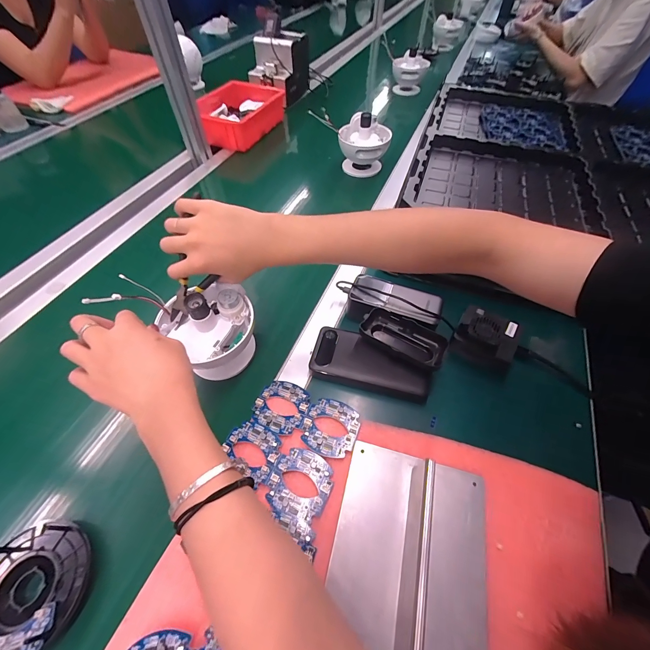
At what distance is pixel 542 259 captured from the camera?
0.261 meters

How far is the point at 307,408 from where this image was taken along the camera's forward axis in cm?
36.9

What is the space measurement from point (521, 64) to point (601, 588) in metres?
1.523

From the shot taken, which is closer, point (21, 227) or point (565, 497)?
point (565, 497)

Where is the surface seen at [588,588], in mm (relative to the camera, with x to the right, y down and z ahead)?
(248, 248, 283)

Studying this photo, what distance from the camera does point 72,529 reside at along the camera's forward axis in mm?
302

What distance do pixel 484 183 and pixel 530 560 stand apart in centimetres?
53.1

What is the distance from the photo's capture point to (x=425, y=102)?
104.2cm

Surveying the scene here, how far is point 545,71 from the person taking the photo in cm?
102.7

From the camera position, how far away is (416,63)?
94.5 centimetres

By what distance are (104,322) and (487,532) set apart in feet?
1.442

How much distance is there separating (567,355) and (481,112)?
56.3 cm

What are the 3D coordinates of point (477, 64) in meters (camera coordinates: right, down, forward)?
(0.555, -0.949, 1.097)

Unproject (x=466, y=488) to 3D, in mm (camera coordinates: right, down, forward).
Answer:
(149, 172, 317)

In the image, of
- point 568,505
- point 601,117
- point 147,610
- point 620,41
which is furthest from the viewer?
point 620,41

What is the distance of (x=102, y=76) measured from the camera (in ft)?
3.514

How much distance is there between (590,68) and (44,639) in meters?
1.686

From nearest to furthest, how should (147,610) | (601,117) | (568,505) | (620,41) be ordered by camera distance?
(147,610) → (568,505) → (601,117) → (620,41)

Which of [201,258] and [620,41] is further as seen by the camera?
[620,41]

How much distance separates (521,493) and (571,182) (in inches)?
20.18

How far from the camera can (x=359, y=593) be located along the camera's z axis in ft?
0.881

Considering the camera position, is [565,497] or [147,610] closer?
[147,610]

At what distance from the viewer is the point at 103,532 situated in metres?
0.327
